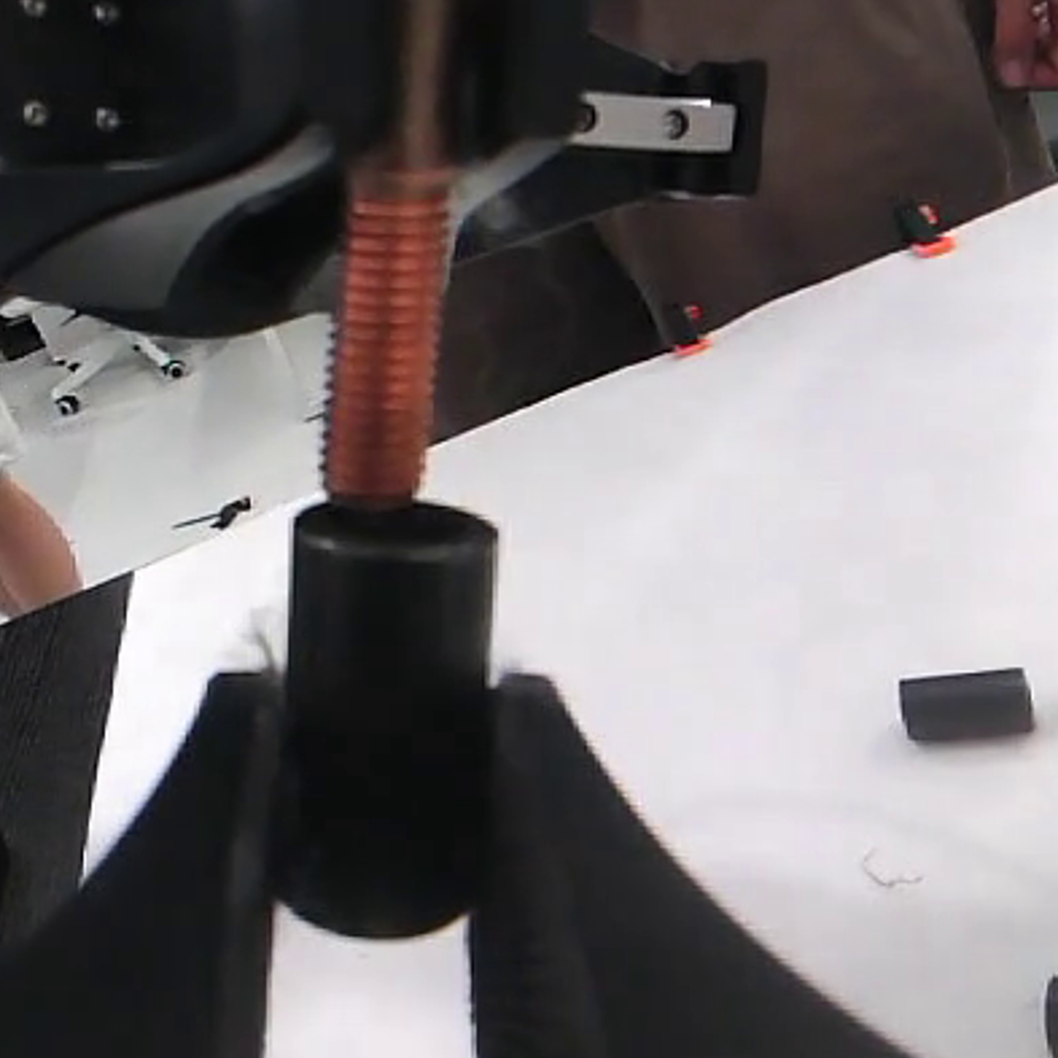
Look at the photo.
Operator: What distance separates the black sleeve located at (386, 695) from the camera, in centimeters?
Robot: 10.3 cm
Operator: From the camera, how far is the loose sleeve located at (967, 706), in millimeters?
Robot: 370 mm
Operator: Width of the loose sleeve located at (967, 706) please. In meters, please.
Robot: 0.018 m
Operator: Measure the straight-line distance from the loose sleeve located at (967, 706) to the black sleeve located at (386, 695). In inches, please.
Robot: 12.5 in
